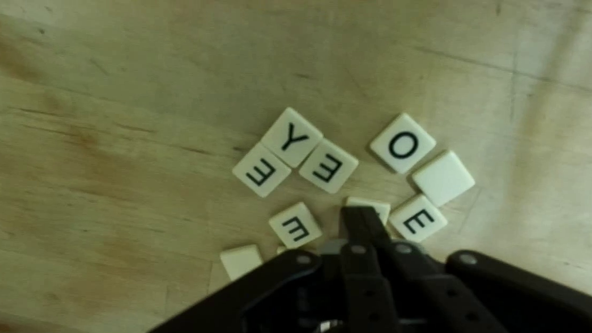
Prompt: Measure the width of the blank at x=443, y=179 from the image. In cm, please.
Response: 1.9 centimeters

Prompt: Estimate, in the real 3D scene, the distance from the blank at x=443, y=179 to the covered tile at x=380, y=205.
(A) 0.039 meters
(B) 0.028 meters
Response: B

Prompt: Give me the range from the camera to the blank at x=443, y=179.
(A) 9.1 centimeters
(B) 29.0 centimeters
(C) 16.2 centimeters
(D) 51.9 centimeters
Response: C

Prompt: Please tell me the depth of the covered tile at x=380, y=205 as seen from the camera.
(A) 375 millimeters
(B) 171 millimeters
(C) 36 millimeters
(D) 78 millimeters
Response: B

